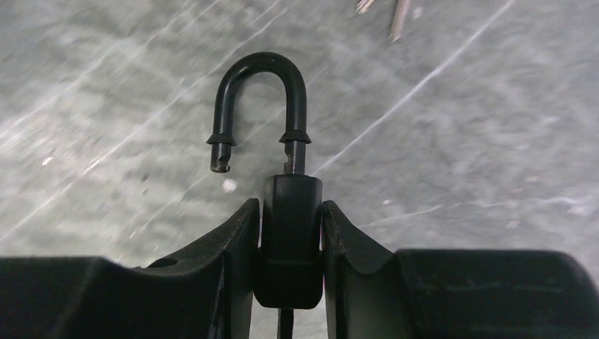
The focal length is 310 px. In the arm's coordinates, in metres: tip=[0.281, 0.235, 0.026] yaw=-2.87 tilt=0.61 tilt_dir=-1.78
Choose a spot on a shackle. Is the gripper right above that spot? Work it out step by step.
Shackle: at (259, 70)
Spot straight below the gripper: (293, 206)
Error right in the image ≈ -0.012 m
Error up in the image ≈ 0.062 m
Image right, in the arm's axes = (cos(yaw), sin(yaw)) = (cos(-2.87), sin(-2.87)) = (-0.963, -0.268)
Image up, in the arm's axes = (-sin(yaw), cos(yaw)) = (0.268, -0.963)
Move = error right · image right + error up · image up = -0.012 · (-0.963, -0.268) + 0.062 · (0.268, -0.963) = (0.028, -0.056) m
Goal = tip + move = (0.281, 0.235) + (0.028, -0.056) = (0.309, 0.179) m
Distance to move = √(0.028² + (-0.056)²) = 0.063 m
Lined up (within 0.02 m)? 0.063 ≥ 0.02, so no
